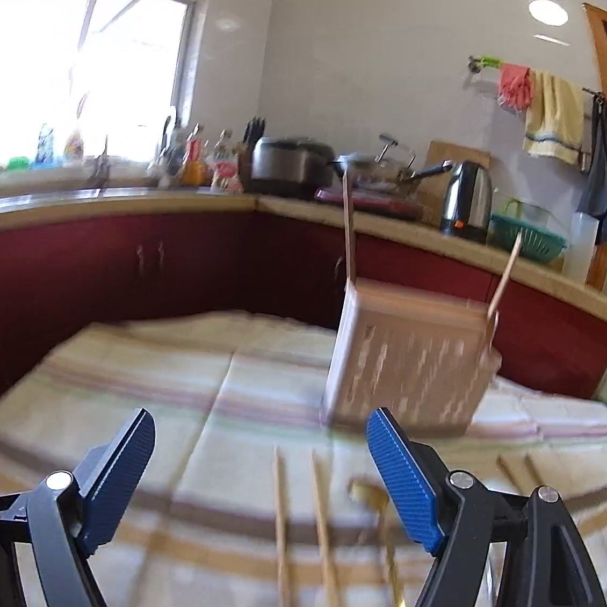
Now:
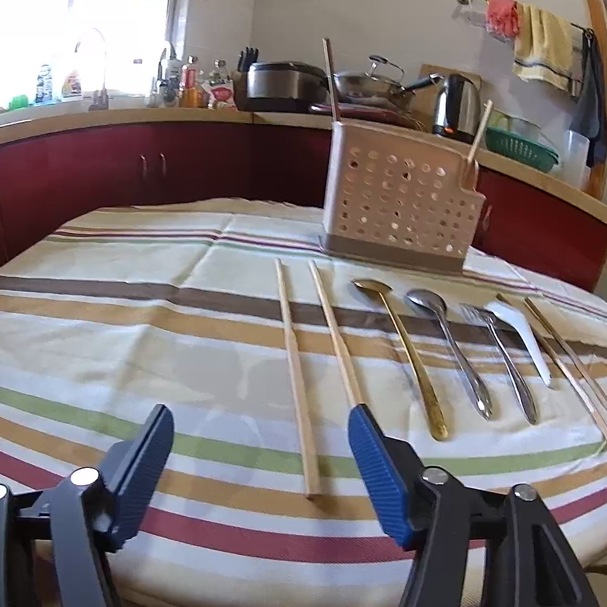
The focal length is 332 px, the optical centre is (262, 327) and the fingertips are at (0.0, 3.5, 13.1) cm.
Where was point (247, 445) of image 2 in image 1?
out of view
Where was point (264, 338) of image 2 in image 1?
[258, 569]
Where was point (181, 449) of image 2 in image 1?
out of view
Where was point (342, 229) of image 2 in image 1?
[346, 410]
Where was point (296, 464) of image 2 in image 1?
out of view
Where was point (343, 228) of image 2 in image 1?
[347, 409]
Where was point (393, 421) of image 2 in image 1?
out of view
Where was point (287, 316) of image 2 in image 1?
[281, 543]
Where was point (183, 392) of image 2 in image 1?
out of view
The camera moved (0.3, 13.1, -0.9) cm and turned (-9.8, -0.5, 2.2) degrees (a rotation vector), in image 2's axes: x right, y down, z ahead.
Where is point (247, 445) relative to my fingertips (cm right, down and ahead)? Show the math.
Match in image 1: out of view, so can't triangulate
Depth: about 15.0 cm
Right of the camera: about -0.7 cm
Down from the camera: about 5.6 cm
Offset = (right, down, depth) - fingertips = (-0.7, 5.6, 15.0) - (0.0, 3.5, 13.1) = (-0.7, 2.1, 1.9) cm
Would the fingertips close on that exact spot? no
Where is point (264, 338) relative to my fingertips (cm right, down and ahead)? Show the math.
Match in image 1: (258, 569)
Lens distortion: too large to triangulate
Depth: about 22.1 cm
Right of the camera = (x - centre x) * depth / focal length = (264 - 262) * 22.1 / 332 = 0.1 cm
Down from the camera = (y - centre y) * depth / focal length = (338 - 327) * 22.1 / 332 = 0.7 cm
Offset = (right, down, depth) - fingertips = (0.1, 0.7, 22.1) - (0.0, 3.5, 13.1) = (0.1, -2.8, 9.0) cm
Would the fingertips close on that exact spot? no
